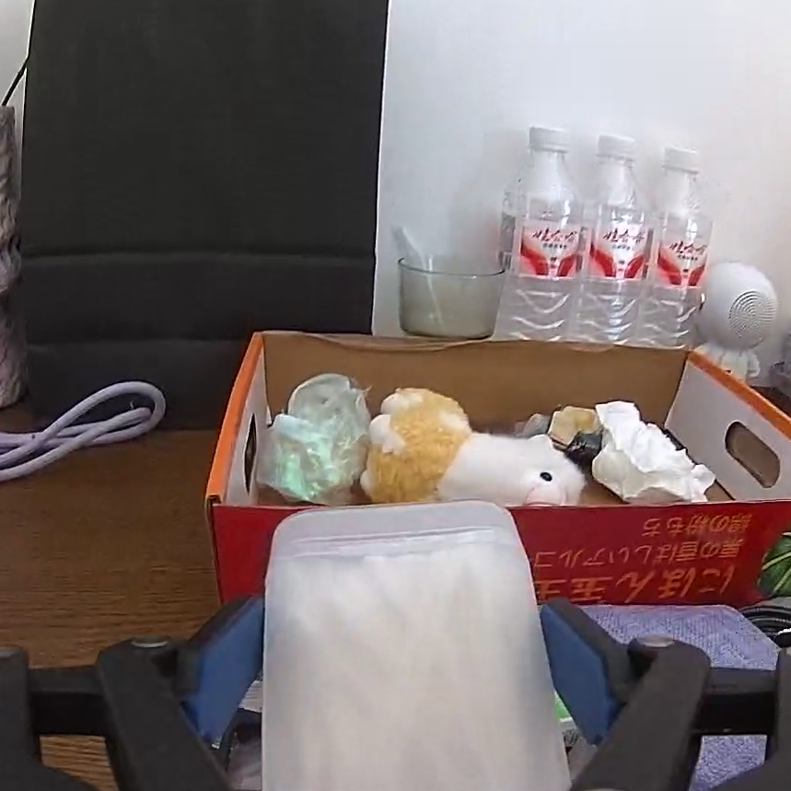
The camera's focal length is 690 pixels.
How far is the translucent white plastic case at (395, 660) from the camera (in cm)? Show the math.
Real size: about 5.5 cm
Edges: (263, 660), (547, 660)
Size in the image = 547 - 263 = 284 px
Depth = focal length * real size / size in the image = 690 * 5.5 / 284 = 13.4 cm
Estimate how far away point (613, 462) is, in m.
0.411
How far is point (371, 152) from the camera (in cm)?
41.7
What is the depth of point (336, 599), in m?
0.132
